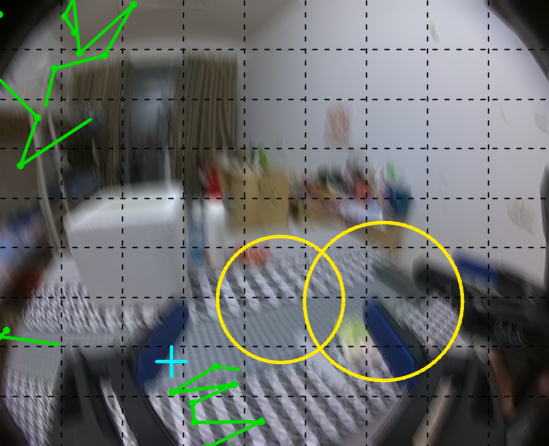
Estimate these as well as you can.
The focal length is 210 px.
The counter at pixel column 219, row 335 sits 0.3 metres from the camera.
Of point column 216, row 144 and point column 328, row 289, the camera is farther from point column 216, row 144.
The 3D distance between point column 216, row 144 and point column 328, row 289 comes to 3.7 metres.
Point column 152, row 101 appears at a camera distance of 2.7 metres.
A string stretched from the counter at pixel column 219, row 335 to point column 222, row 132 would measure 3.8 metres.
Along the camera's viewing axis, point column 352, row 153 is 1.4 metres out.
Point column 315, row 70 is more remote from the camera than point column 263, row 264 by 1.0 metres.
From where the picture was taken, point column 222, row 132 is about 3.4 metres away.
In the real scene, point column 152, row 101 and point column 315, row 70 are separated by 2.9 metres, point to point.
